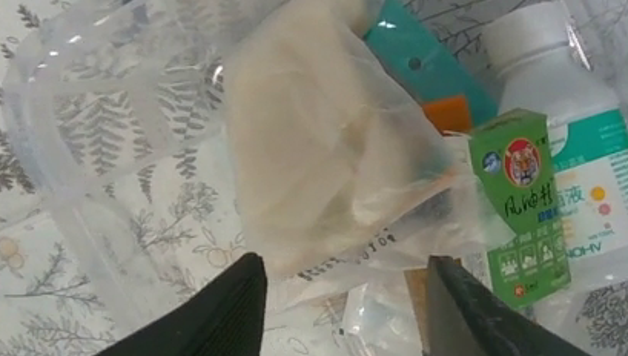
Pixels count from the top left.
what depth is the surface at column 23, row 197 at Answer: About 32 centimeters
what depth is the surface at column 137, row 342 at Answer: About 9 centimeters
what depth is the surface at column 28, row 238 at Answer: About 32 centimeters
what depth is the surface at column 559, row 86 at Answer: About 22 centimeters
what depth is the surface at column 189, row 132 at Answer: About 29 centimeters
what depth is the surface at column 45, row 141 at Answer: About 18 centimeters
